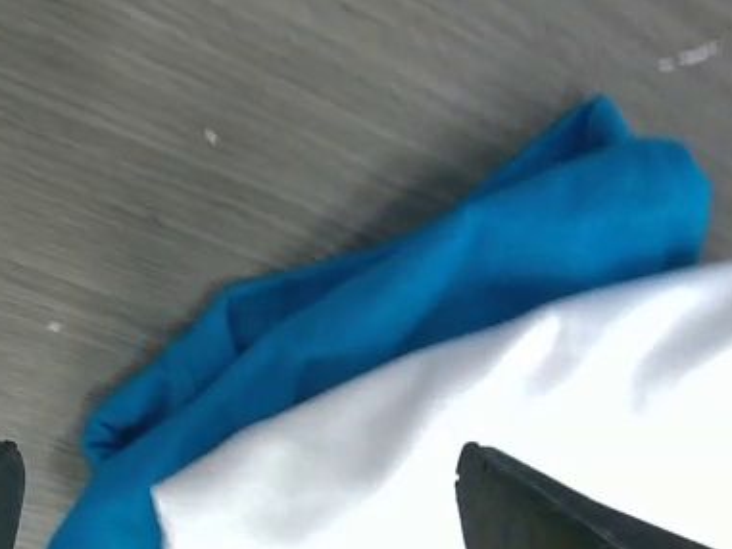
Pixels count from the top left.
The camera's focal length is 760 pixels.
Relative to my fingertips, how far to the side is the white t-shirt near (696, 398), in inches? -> 4.8 inches right
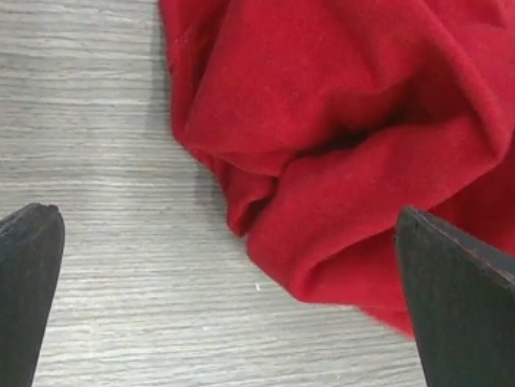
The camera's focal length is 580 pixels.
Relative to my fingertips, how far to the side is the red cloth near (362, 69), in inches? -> 2.0 inches right
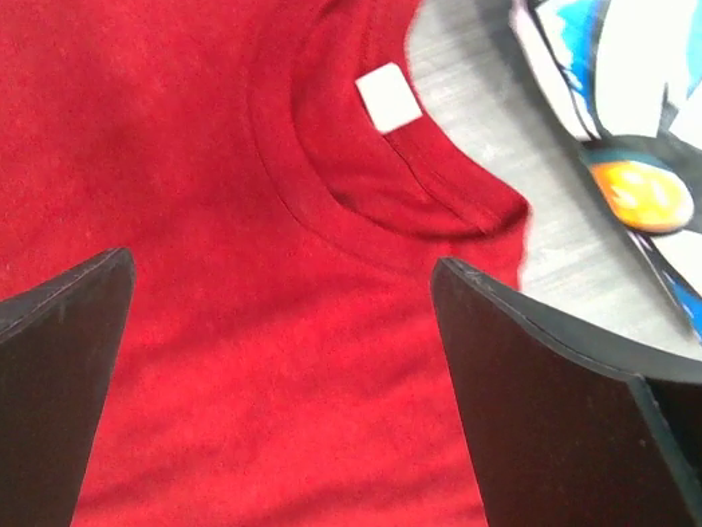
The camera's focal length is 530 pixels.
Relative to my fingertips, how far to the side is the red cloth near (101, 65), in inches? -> 3.3 inches left
